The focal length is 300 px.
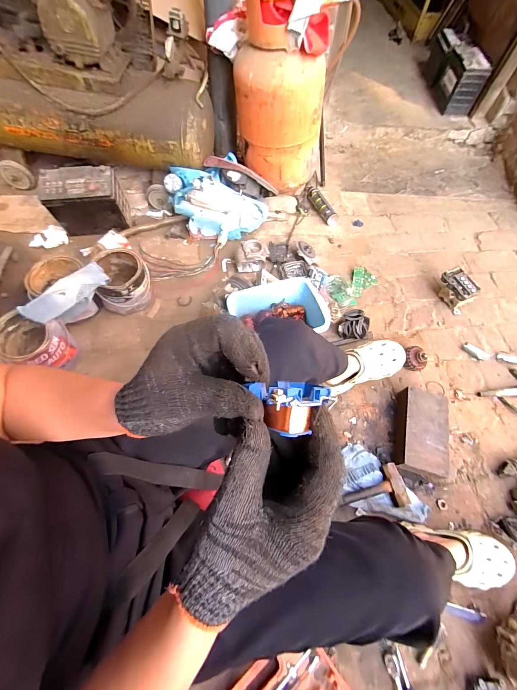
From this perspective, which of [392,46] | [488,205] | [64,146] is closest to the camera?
[64,146]

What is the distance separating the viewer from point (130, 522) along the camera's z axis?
0.388 meters

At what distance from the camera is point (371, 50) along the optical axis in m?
1.766

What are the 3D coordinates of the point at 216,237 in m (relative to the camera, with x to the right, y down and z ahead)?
(-0.159, -0.415, 1.143)

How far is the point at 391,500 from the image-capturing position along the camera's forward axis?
0.764 m

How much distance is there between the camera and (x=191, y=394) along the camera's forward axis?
0.684ft

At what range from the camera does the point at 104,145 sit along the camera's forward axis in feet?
3.541

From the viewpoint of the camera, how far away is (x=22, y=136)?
3.539 feet

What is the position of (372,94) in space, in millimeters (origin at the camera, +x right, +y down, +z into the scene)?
(599, -1311, 1534)

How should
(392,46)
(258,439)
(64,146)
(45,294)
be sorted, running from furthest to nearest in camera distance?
(392,46), (64,146), (45,294), (258,439)

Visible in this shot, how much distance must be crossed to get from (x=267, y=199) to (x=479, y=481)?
120.6 centimetres

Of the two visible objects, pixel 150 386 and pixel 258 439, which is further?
pixel 150 386

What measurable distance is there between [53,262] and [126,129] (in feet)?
1.782

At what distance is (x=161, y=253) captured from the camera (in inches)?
45.07

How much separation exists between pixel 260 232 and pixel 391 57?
1.538 meters

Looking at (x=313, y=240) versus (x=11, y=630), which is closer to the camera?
(x=11, y=630)

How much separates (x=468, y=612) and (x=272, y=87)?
1497 mm

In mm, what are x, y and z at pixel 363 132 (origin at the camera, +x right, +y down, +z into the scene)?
(518, -1045, 1445)

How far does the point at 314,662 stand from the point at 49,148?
1.736m

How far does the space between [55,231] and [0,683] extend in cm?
132.3

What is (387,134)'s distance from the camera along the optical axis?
1.449 meters

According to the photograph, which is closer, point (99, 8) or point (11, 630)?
point (11, 630)

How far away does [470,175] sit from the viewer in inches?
53.45
